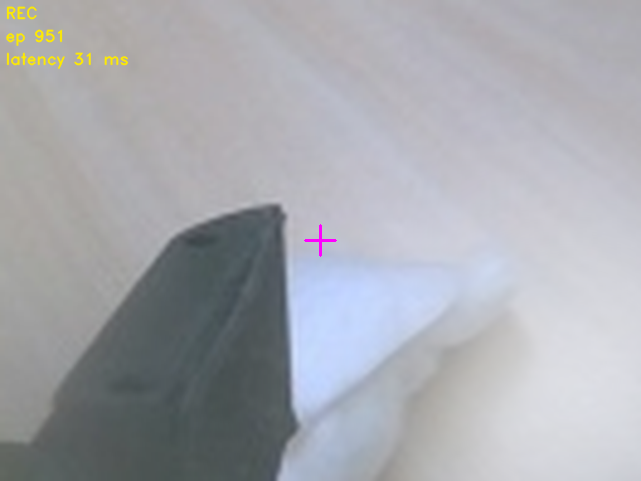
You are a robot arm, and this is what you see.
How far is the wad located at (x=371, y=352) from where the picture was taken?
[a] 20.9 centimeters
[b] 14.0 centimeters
b

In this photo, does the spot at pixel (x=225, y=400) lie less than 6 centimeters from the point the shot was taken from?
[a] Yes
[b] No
b

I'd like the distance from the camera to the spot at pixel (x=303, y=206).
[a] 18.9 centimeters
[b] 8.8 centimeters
a

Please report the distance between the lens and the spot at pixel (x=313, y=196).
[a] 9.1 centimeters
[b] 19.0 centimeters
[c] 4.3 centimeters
b

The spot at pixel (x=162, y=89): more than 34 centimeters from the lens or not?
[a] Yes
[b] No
b

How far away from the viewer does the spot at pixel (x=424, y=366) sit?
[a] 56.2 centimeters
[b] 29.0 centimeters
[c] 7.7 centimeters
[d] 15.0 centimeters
d

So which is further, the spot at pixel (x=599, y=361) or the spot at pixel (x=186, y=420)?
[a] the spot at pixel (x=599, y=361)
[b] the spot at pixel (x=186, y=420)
a

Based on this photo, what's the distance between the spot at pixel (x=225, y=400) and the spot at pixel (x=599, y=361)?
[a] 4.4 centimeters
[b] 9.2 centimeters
b

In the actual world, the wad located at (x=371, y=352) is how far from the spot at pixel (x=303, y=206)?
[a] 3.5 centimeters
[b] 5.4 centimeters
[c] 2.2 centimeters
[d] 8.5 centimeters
b

